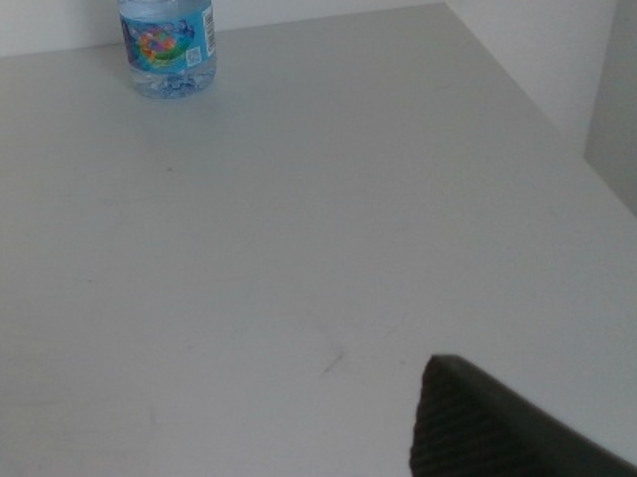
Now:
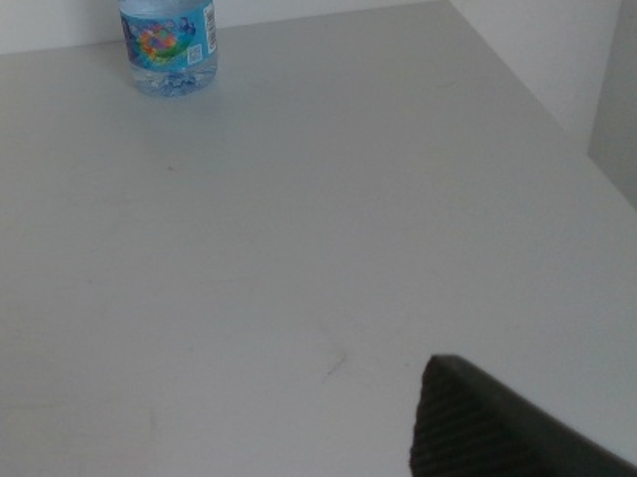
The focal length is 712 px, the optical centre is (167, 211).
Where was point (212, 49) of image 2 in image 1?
[210, 52]
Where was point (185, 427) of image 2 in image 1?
[184, 424]
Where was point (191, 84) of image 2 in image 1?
[190, 86]
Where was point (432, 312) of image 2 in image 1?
[429, 311]
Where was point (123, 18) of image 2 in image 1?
[123, 20]
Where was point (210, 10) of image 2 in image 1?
[209, 13]
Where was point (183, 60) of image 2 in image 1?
[183, 62]
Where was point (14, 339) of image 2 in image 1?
[15, 338]
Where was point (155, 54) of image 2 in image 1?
[154, 56]
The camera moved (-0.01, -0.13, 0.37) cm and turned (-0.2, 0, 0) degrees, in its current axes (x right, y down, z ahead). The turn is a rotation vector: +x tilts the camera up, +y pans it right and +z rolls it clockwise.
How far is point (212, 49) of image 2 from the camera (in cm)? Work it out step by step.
Match in image 1: (210, 52)
Lens distortion: small
Corrected for the turn = (210, 52) rotated by (0.2, 0, 0) degrees = (210, 49)
Shift in x = 210 − 212 = -2 px, too small to triangulate
Depth by eye ≈ 51.3 cm
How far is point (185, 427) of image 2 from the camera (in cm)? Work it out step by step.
Match in image 1: (184, 424)
Lens distortion: small
Corrected for the turn = (184, 424) rotated by (0.2, 0, 0) degrees = (184, 421)
Shift in y = 421 − 427 = -6 px, too small to triangulate
Depth by eye ≈ 28.2 cm
